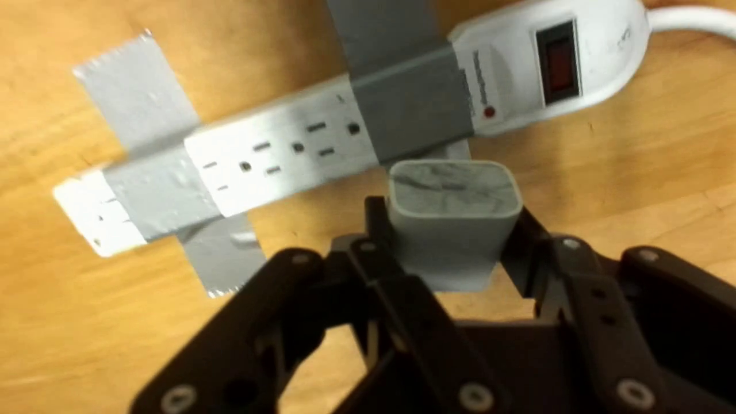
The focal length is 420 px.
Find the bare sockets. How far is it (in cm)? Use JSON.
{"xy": [284, 150], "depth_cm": 20.4}
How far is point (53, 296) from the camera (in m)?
0.280
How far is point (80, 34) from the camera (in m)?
0.208
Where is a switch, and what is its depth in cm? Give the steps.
Pixel: (558, 63)
Edge pixels: (554, 26), (564, 98)
Apparent span = √((564 - 554)² + (98 - 26)²) = 73 px
Actual span ≈ 3.0 cm
Distance from the camera = focal length · actual span / apparent span = 420 · 3.0 / 73 = 17.3 cm
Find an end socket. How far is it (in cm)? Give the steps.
Pixel: (112, 213)
Edge pixels: (75, 177), (119, 252)
Apparent span = √((119 - 75)² + (252 - 177)²) = 87 px
Actual span ≈ 4.5 cm
Distance from the camera = focal length · actual span / apparent span = 420 · 4.5 / 87 = 21.7 cm
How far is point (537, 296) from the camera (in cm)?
12.6
